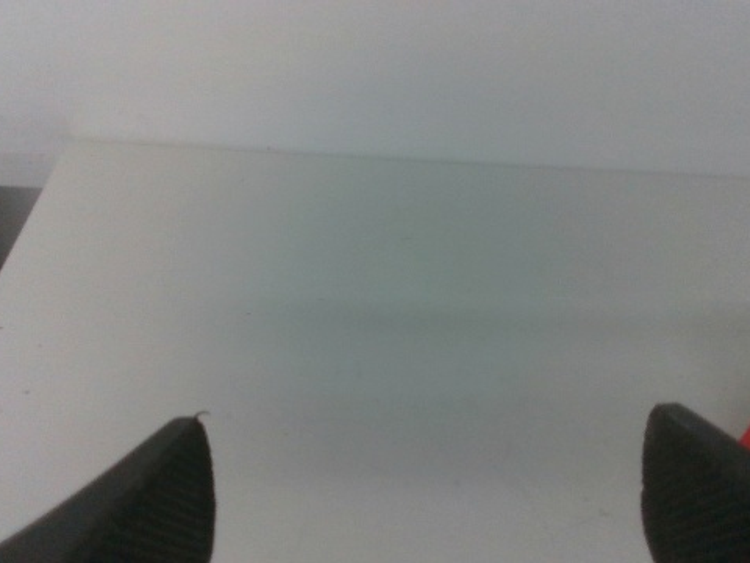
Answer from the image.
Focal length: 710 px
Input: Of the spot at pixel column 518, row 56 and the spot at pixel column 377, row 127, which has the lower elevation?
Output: The spot at pixel column 377, row 127.
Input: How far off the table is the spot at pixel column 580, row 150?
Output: 2.0 cm.
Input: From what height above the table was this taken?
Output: 35.2 cm.
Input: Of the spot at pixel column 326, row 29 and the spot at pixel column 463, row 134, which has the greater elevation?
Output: The spot at pixel column 326, row 29.
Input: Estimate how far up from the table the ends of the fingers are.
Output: 25.2 cm.
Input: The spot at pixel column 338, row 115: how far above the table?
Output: 3.9 cm.
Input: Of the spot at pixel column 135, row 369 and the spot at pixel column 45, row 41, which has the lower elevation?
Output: The spot at pixel column 135, row 369.
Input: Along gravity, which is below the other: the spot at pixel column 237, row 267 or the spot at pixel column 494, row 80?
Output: The spot at pixel column 237, row 267.
